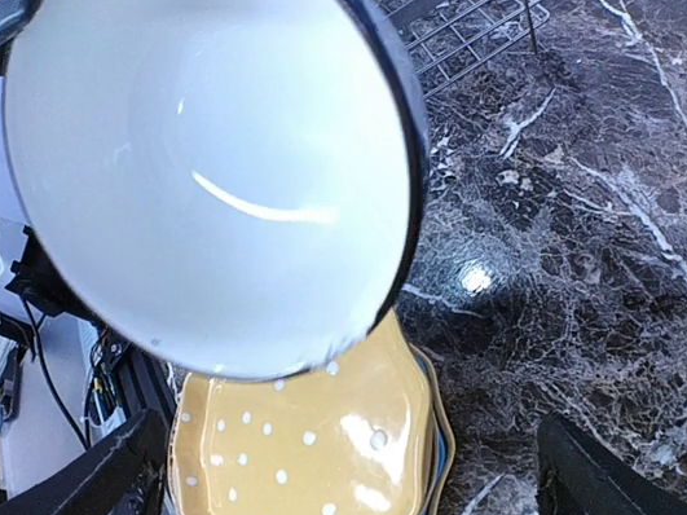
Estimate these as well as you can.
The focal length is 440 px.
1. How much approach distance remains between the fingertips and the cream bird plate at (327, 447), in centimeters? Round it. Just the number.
7
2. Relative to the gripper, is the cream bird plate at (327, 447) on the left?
yes
